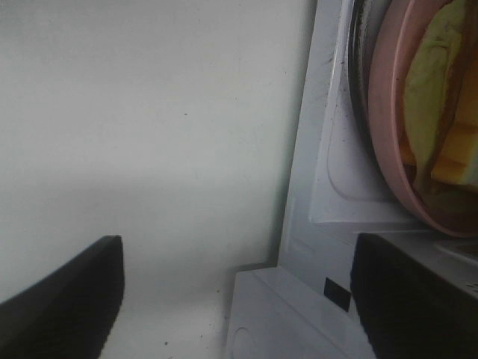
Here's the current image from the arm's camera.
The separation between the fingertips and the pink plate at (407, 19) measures 17.7 centimetres.
